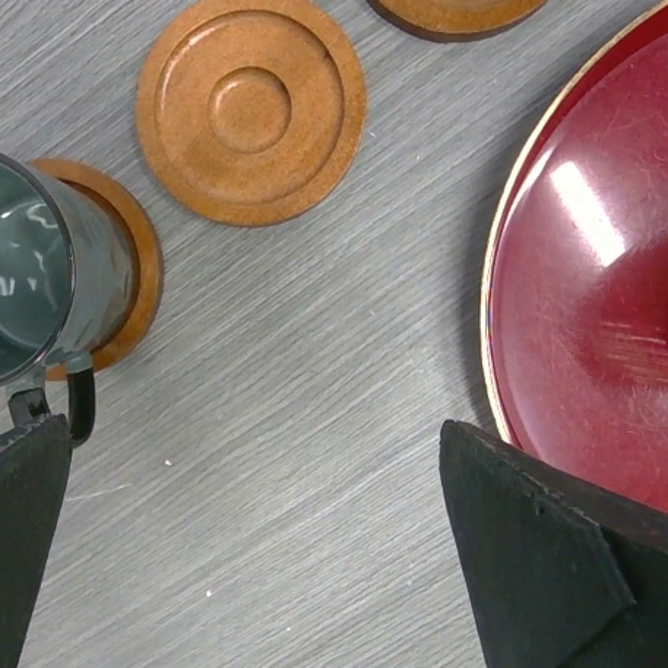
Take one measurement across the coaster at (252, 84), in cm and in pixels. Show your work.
Real size ≈ 10.8 cm
Opposite edges: (136, 112), (364, 112)
Size in pixels = 364 − 136 = 228 px
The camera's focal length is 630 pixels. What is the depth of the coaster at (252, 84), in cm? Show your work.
Depth = focal length × real size / size in pixels = 630 × 10.8 / 228 = 29.8 cm
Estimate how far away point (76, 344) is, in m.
0.26
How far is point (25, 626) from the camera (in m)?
0.12
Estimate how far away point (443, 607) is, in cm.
32.1
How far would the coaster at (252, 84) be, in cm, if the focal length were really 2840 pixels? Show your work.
Depth = focal length × real size / size in pixels = 2840 × 10.8 / 228 = 134.5 cm
